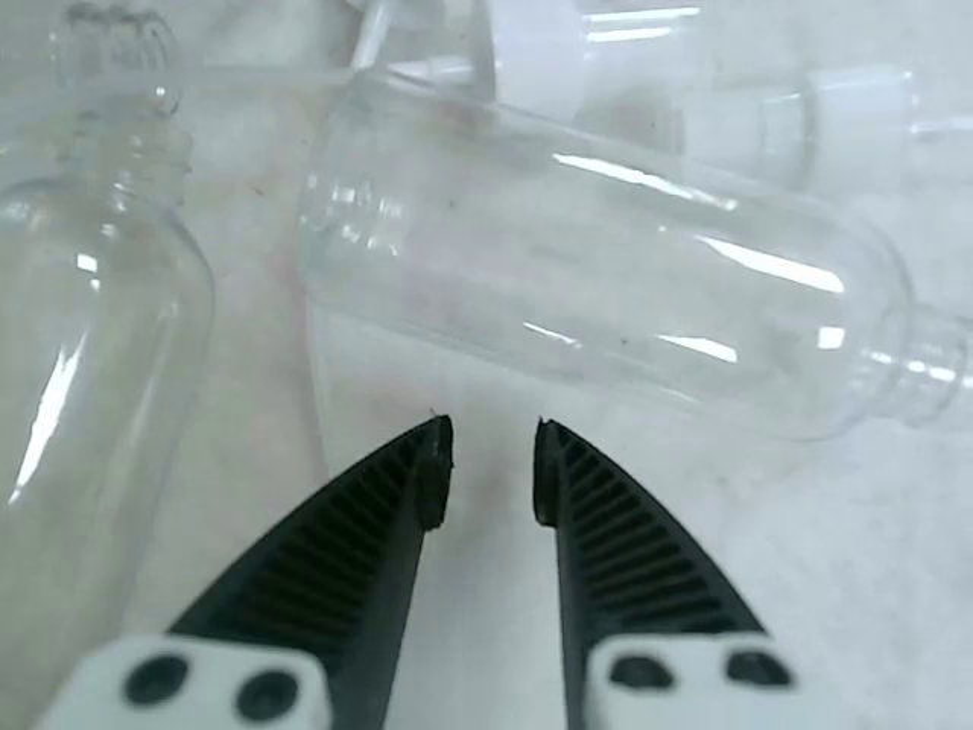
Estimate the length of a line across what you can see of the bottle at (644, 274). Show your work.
True span ≈ 6.2 cm
Endpoints: (610, 389), (678, 160)
Span in the image = √((678 − 610)² + (389 − 160)²) = 239 px
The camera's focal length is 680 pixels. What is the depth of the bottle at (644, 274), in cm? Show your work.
Depth = focal length × true span / span in the image = 680 × 6.2 / 239 = 17.6 cm
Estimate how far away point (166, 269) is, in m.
0.171
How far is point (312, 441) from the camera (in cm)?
17.3
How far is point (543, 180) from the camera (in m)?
0.180
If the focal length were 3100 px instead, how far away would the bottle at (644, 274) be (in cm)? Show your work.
Depth = focal length × true span / span in the image = 3100 × 6.2 / 239 = 80.4 cm
